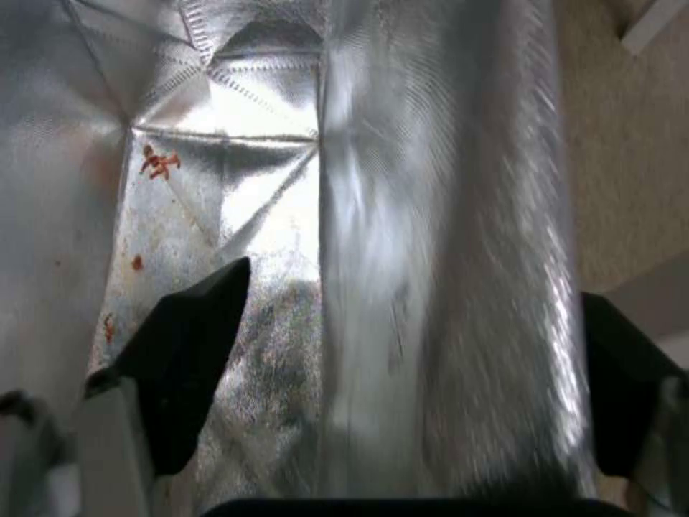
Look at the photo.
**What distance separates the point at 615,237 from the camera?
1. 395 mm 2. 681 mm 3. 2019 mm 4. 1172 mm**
1. 395 mm

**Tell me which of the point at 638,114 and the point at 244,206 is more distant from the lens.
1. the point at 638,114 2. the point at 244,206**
1. the point at 638,114

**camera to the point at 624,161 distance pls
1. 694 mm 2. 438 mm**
2. 438 mm

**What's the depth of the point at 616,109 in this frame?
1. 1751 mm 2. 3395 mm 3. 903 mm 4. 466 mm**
4. 466 mm

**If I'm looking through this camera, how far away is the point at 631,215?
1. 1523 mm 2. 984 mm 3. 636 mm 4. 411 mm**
4. 411 mm

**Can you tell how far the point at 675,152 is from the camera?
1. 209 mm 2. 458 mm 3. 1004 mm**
2. 458 mm

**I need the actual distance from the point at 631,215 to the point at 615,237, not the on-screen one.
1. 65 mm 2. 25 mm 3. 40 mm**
3. 40 mm

